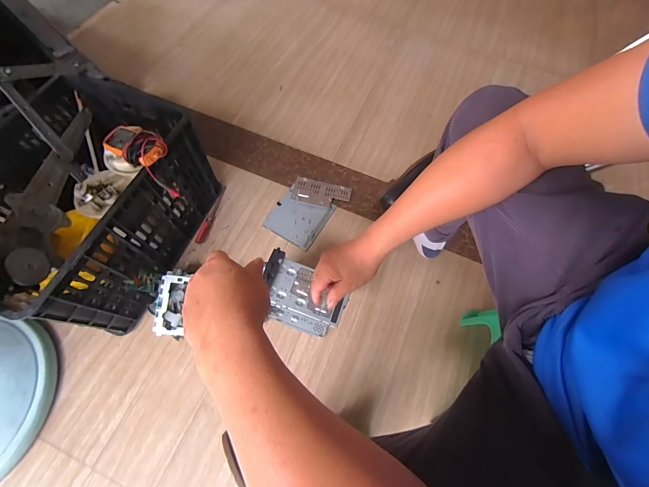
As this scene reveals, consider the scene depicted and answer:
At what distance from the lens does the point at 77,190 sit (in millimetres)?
591

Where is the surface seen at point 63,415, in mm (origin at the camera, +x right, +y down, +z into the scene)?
(-596, 393, 658)

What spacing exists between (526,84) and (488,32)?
12.13 inches

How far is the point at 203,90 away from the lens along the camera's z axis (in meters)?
1.041

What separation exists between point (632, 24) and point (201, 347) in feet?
7.458

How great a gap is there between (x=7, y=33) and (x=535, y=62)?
2.131 metres

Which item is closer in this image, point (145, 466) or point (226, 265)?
point (226, 265)

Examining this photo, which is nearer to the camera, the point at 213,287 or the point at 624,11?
the point at 213,287

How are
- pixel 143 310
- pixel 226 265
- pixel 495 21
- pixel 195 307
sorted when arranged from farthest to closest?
1. pixel 495 21
2. pixel 143 310
3. pixel 226 265
4. pixel 195 307

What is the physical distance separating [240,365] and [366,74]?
1239 millimetres

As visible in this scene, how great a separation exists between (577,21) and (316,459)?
2.124m

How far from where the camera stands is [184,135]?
64.0 cm

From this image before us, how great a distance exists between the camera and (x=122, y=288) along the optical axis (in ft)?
2.117

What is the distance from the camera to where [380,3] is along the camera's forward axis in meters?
1.345

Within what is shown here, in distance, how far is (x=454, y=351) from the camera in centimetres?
73.1

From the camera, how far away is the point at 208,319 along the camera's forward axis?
0.227 metres

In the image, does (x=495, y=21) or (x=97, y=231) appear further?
(x=495, y=21)

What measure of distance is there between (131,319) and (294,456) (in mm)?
702

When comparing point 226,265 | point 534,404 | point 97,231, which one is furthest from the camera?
point 97,231

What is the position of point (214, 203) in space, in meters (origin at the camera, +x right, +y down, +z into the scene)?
(-0.332, -0.120, 0.867)

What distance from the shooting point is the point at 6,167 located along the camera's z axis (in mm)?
640

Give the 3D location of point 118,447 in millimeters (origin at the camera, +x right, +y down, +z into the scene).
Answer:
(-453, 449, 633)

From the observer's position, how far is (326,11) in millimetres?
1303
